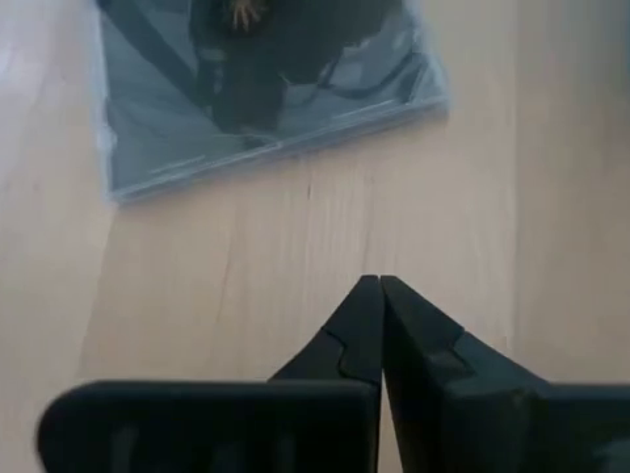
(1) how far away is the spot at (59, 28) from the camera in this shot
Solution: The camera depth at the spot at (59, 28) is 18.7 cm.
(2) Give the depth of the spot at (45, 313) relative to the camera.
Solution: Measured from the camera, the spot at (45, 313) is 15.3 cm away.
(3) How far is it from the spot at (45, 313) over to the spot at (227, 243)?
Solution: The spot at (227, 243) lies at a distance from the spot at (45, 313) of about 6.9 cm.
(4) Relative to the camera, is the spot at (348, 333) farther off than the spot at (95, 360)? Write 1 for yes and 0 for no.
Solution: 0
